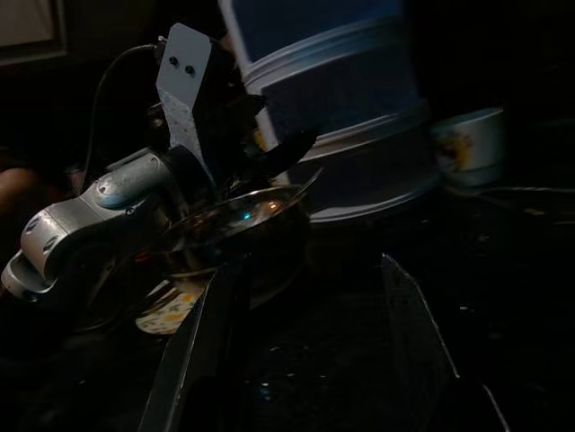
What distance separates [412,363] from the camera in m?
0.080

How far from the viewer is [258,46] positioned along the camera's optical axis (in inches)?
19.01

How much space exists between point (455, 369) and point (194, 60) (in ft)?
0.738

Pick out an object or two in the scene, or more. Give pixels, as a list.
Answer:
- shiny steel bowl (235, 225)

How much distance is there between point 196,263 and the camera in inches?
10.85

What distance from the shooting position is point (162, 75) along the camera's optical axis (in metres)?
0.254

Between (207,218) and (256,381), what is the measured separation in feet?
0.677

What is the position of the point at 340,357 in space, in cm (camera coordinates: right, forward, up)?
(3.4, 22.0, -9.1)

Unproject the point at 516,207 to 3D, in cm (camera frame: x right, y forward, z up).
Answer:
(21.5, 33.5, 0.0)

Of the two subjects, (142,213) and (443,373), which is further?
(142,213)

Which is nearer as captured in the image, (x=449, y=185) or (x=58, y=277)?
(x=58, y=277)

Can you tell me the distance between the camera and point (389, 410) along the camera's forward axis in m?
0.170

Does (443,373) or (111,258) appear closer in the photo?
(443,373)

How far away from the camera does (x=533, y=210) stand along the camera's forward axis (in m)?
0.319

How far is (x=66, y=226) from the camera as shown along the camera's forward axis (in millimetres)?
234

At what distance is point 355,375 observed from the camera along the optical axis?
0.201 meters

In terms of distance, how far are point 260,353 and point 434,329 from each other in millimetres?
199

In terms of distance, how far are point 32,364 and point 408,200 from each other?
393 mm
